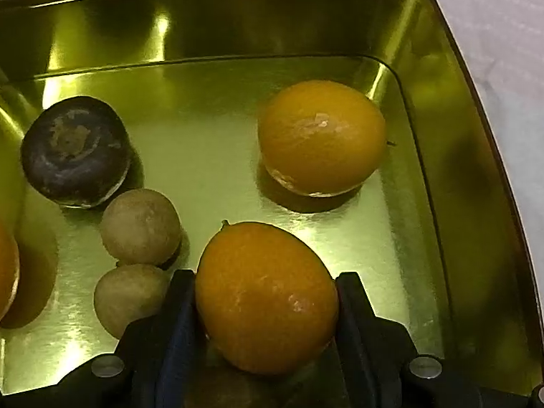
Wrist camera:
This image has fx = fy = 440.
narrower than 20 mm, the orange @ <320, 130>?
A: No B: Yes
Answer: A
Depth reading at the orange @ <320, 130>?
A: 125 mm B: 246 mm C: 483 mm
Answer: A
